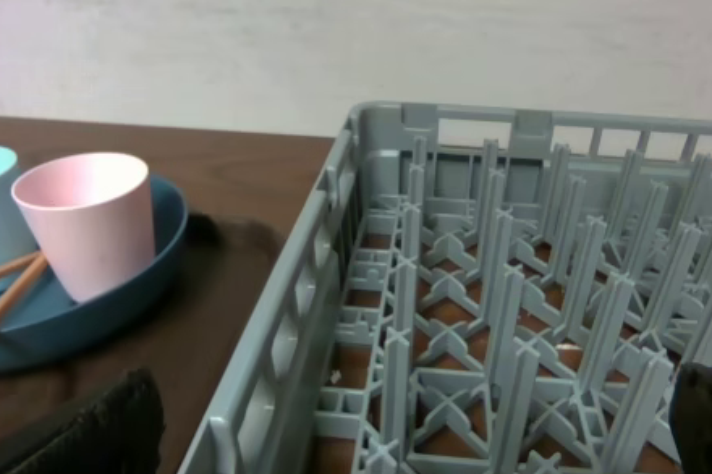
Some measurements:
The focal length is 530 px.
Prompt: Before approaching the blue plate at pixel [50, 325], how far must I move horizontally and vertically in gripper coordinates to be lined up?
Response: Left by 7.5 inches, then down by 3.8 inches.

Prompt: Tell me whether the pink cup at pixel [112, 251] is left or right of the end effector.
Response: Left.

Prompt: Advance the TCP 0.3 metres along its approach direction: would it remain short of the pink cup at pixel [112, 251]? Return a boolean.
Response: False

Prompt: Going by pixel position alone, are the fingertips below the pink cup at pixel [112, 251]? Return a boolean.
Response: True.

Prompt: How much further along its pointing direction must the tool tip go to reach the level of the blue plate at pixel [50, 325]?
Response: About 6.1 inches.

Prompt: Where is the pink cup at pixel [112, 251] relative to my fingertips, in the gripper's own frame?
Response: Left by 6.9 inches, then down by 3.0 inches, then forward by 8.0 inches.

